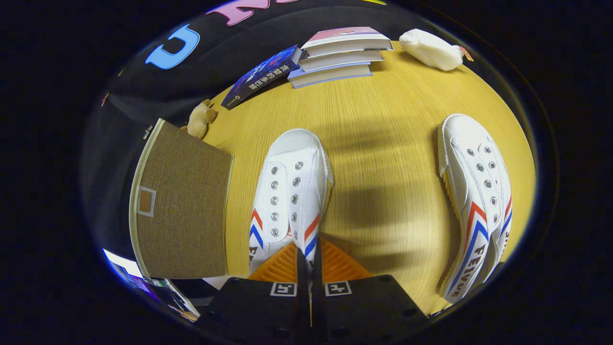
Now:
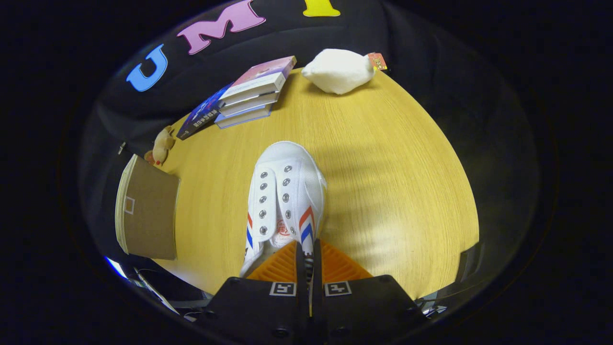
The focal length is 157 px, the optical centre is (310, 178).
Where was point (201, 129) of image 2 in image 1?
[262, 91]
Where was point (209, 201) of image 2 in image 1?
hidden
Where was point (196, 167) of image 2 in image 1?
[261, 137]
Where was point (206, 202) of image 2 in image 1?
hidden
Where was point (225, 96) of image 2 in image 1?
[309, 45]
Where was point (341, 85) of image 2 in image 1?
[448, 62]
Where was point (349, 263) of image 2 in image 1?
on the gripper
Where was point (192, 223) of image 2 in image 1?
hidden
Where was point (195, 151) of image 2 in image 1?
[255, 118]
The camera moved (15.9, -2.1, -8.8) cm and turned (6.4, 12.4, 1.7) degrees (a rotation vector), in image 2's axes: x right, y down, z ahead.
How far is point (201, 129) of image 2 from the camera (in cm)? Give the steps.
Same point in image 1: (262, 91)
Lens distortion: too large to triangulate
Depth ≈ 42.8 cm
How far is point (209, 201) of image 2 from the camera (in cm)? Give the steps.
Same point in image 1: hidden, so can't triangulate
Depth ≈ 28.0 cm
